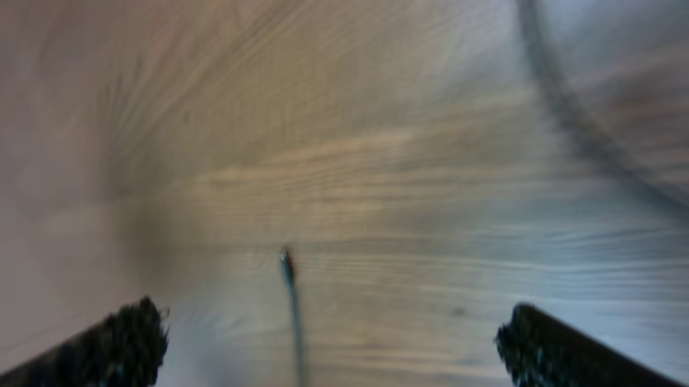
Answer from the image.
(1) Determine whether point x=242, y=333 is positioned at a distance of less than 10 inches from the camera. Answer in JSON.
Solution: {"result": false}
(2) What distance is point x=579, y=146 from the camera at (inches)? Answer in JSON.
Solution: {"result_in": 6.2}
(3) Check whether the distance from the camera to point x=556, y=106 is below 3 inches. Answer in JSON.
Solution: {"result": false}
(4) What's the z-distance of point x=235, y=18 from the camera (inches)? Answer in JSON.
Solution: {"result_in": 9.6}
(5) Camera-wise, point x=276, y=76 or point x=154, y=89, which is closer? Answer in JSON.
Solution: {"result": "point x=276, y=76"}
